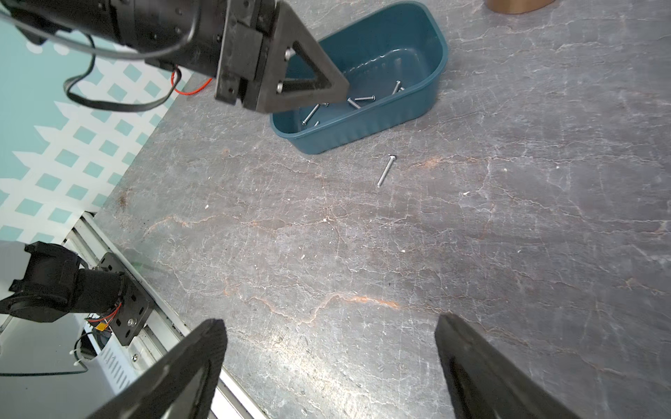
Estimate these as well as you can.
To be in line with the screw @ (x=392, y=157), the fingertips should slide 81 mm right.
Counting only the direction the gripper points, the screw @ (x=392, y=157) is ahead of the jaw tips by 247 mm.
